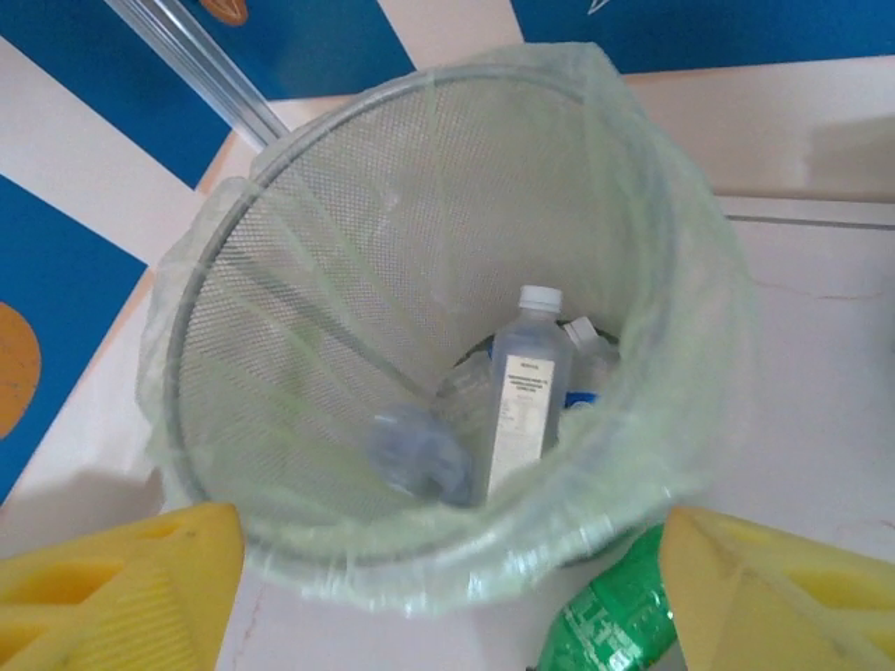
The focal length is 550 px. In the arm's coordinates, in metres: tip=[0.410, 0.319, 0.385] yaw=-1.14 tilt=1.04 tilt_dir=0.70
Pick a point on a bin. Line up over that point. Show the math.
Bin: pixel (281, 280)
Spot straight below the gripper: (653, 616)
Error right in the image ≈ -0.180 m
Error up in the image ≈ 0.191 m
Image right, in the arm's axes = (cos(yaw), sin(yaw)) = (cos(-1.14), sin(-1.14)) = (0.418, -0.909)
Image up, in the arm's axes = (-sin(yaw), cos(yaw)) = (0.909, 0.418)
Move = error right * image right + error up * image up = -0.180 * (0.418, -0.909) + 0.191 * (0.909, 0.418) = (0.098, 0.243) m
Target = tip + move = (0.410, 0.319) + (0.098, 0.243) = (0.508, 0.562) m
Distance to move = sqrt(0.098^2 + 0.243^2) = 0.262 m
Already lined up (within 0.02 m)? 0.262 >= 0.02, so no
